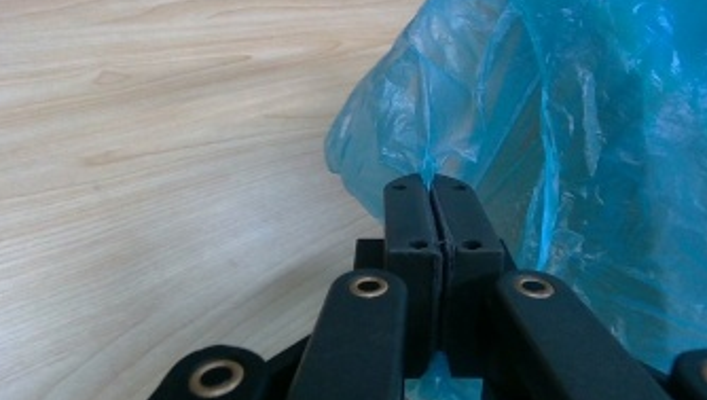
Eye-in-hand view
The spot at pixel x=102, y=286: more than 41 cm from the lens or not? no
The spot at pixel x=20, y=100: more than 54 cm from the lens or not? no
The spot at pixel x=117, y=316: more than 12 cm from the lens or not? yes
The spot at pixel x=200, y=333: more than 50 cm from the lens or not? no
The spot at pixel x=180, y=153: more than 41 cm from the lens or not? no
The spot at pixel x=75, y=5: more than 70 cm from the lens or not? no
